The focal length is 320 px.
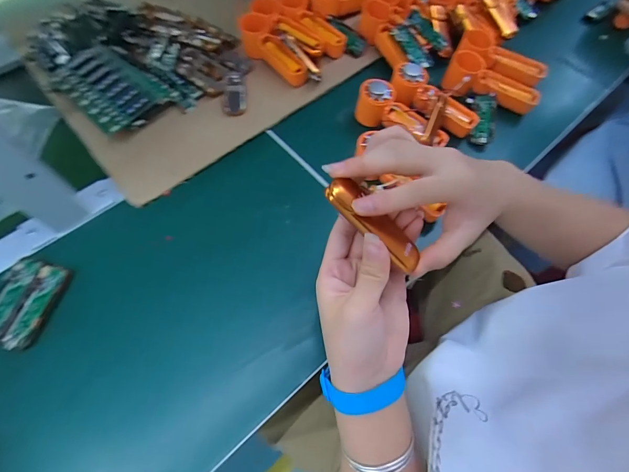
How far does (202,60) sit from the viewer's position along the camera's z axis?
478mm

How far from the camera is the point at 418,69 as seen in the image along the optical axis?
1.439 ft

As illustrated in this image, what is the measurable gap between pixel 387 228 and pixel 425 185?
0.149ft

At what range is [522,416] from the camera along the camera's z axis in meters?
0.207

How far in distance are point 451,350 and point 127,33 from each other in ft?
2.056

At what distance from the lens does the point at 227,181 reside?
0.414 metres

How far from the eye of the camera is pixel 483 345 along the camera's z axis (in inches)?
12.18

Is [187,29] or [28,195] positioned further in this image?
[187,29]

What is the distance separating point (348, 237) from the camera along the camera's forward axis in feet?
0.803

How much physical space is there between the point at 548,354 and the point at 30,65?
2.413ft

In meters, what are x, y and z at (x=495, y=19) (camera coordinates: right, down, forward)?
(0.297, -0.355, 0.524)

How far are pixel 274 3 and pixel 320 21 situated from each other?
0.253ft

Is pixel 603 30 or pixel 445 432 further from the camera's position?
pixel 603 30

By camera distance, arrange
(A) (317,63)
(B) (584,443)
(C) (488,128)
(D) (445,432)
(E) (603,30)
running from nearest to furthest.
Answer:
(B) (584,443)
(D) (445,432)
(C) (488,128)
(A) (317,63)
(E) (603,30)

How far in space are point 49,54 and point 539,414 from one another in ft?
2.316

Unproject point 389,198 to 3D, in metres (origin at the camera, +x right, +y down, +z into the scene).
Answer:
(0.049, -0.024, 0.207)

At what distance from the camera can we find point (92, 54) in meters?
0.444

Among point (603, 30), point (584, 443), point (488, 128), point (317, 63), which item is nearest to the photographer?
point (584, 443)

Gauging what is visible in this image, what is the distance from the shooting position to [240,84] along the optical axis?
47.2cm

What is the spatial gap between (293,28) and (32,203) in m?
0.419

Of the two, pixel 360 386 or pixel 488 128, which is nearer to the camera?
pixel 360 386

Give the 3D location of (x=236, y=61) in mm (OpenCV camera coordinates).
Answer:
(-119, -268, 490)

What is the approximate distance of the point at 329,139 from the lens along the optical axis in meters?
0.440
